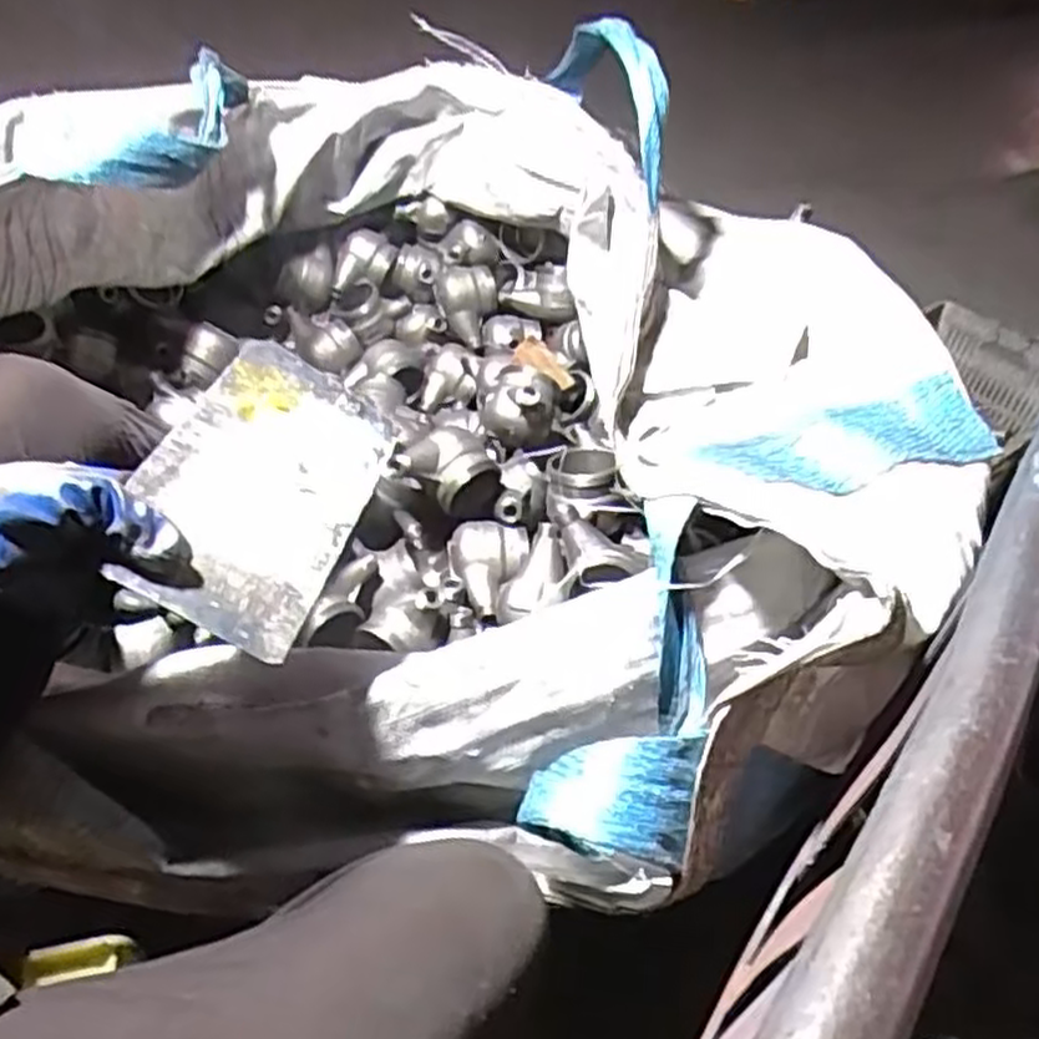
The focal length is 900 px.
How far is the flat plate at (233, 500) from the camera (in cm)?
53.5
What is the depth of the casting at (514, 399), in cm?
102.5
